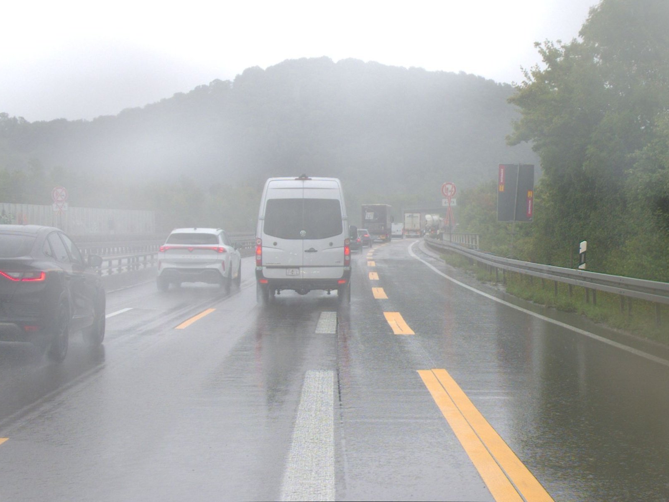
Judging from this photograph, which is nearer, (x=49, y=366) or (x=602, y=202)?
(x=49, y=366)

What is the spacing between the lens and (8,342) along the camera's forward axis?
1468cm

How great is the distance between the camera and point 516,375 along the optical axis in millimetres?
68411

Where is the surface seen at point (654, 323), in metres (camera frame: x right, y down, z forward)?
(5.00, 1.13, 22.38)

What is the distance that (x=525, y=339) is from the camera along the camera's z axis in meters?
68.4

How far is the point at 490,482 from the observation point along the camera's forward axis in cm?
860

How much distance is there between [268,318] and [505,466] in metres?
19.6

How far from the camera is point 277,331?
94.0ft

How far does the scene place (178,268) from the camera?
3457 centimetres

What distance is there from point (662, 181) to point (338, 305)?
14765 millimetres

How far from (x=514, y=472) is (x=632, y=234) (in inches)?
1397

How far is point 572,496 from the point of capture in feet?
26.1

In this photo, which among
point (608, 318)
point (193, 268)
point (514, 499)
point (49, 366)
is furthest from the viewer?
point (193, 268)

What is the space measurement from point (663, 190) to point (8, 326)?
27.6m

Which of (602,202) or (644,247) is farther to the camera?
(602,202)

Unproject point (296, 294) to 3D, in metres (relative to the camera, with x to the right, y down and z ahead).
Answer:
(-0.77, 0.87, 28.62)

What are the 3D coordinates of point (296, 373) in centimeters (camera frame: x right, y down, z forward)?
(-75, 243, 2854)

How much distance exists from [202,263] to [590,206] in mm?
22517

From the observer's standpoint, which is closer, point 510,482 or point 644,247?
point 510,482

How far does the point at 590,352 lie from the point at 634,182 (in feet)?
57.8

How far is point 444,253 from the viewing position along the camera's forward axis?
226 feet

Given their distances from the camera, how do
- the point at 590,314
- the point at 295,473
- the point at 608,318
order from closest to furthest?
the point at 295,473, the point at 608,318, the point at 590,314

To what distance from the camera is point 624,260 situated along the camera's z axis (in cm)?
3972
